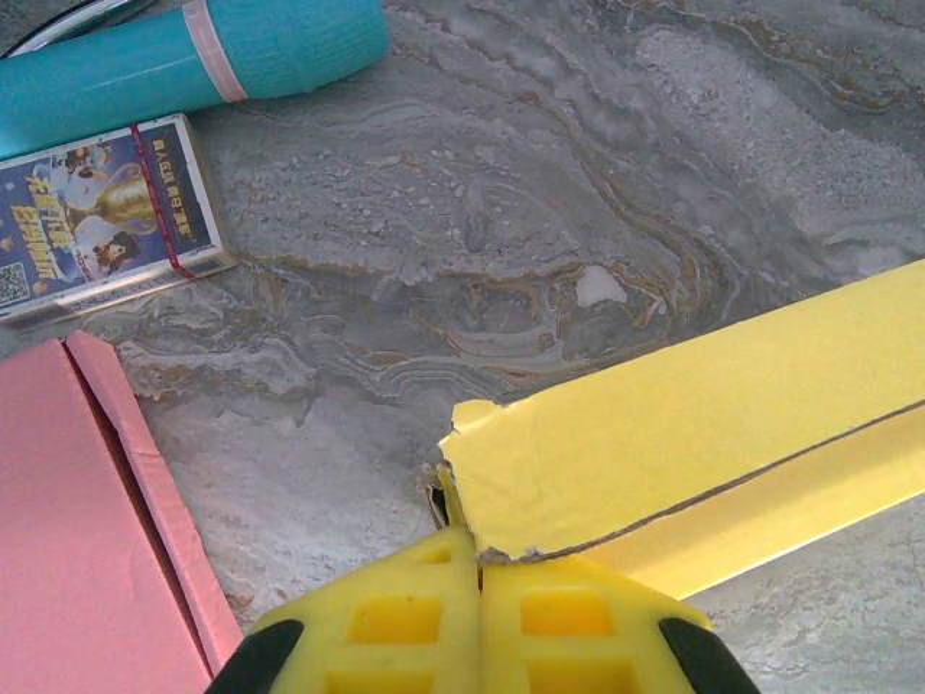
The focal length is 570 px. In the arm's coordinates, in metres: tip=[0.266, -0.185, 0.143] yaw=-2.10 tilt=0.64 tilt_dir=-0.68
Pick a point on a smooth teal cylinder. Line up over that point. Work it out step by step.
Smooth teal cylinder: at (217, 58)
Where the gripper would land: (440, 501)
Error right in the image ≈ -0.085 m
Error up in the image ≈ 0.160 m
Image right, in the arm's axes = (cos(yaw), sin(yaw)) = (cos(-2.10), sin(-2.10)) = (-0.505, -0.863)
Image up, in the arm's axes = (-sin(yaw), cos(yaw)) = (0.863, -0.505)
Move = error right * image right + error up * image up = -0.085 * (-0.505, -0.863) + 0.160 * (0.863, -0.505) = (0.181, -0.007) m
New position = tip + move = (0.266, -0.185) + (0.181, -0.007) = (0.447, -0.192) m
Length of the move = sqrt(0.181^2 + (-0.007)^2) = 0.181 m
Lined up before moving (within 0.02 m)? 0.181 >= 0.02, so no
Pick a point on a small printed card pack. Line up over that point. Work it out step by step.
Small printed card pack: at (100, 210)
Where the gripper would land: (440, 501)
Error right in the image ≈ -0.128 m
Error up in the image ≈ 0.107 m
Image right, in the arm's axes = (cos(yaw), sin(yaw)) = (cos(-2.10), sin(-2.10)) = (-0.505, -0.863)
Image up, in the arm's axes = (-sin(yaw), cos(yaw)) = (0.863, -0.505)
Move = error right * image right + error up * image up = -0.128 * (-0.505, -0.863) + 0.107 * (0.863, -0.505) = (0.157, 0.056) m
New position = tip + move = (0.266, -0.185) + (0.157, 0.056) = (0.423, -0.129) m
Length of the move = sqrt(0.157^2 + 0.056^2) = 0.167 m
Lined up before moving (within 0.02 m)? 0.167 >= 0.02, so no
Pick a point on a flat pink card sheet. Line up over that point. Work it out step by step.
Flat pink card sheet: at (80, 535)
Where the gripper would land: (440, 501)
Error right in the image ≈ -0.117 m
Error up in the image ≈ -0.008 m
Image right, in the arm's axes = (cos(yaw), sin(yaw)) = (cos(-2.10), sin(-2.10)) = (-0.505, -0.863)
Image up, in the arm's axes = (-sin(yaw), cos(yaw)) = (0.863, -0.505)
Move = error right * image right + error up * image up = -0.117 * (-0.505, -0.863) + (-0.008) * (0.863, -0.505) = (0.052, 0.105) m
New position = tip + move = (0.266, -0.185) + (0.052, 0.105) = (0.318, -0.080) m
Length of the move = sqrt(0.052^2 + 0.105^2) = 0.117 m
Lined up before moving (within 0.02 m)? 0.117 >= 0.02, so no
